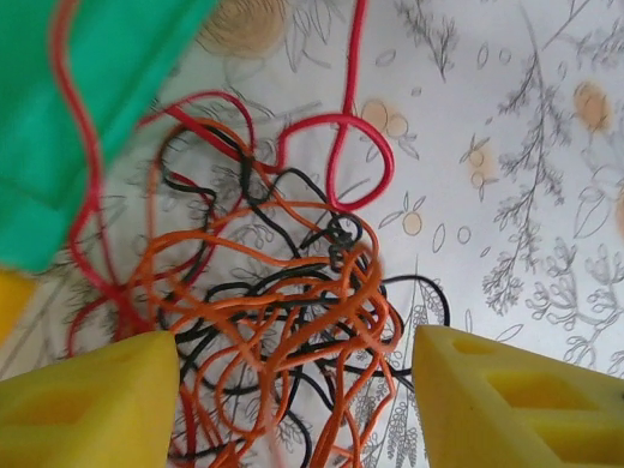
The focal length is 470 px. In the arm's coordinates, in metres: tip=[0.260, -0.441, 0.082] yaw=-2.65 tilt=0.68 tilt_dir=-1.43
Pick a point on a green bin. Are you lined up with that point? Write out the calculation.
Green bin: at (6, 60)
Spot straight below the gripper: (245, 322)
Gap right in the picture ~ -0.074 m
Gap up in the picture ~ 0.079 m
Picture right, in the arm's axes = (cos(yaw), sin(yaw)) = (cos(-2.65), sin(-2.65)) = (-0.882, -0.472)
Picture up, in the arm's axes = (-sin(yaw), cos(yaw)) = (0.472, -0.882)
Move = gap right * picture right + gap up * picture up = -0.074 * (-0.882, -0.472) + 0.079 * (0.472, -0.882) = (0.103, -0.035) m
Target = tip + move = (0.260, -0.441) + (0.103, -0.035) = (0.363, -0.476) m
Length of the move = sqrt(0.103**2 + (-0.035)**2) = 0.109 m
Lined up (within 0.02 m)? 0.109 >= 0.02, so no
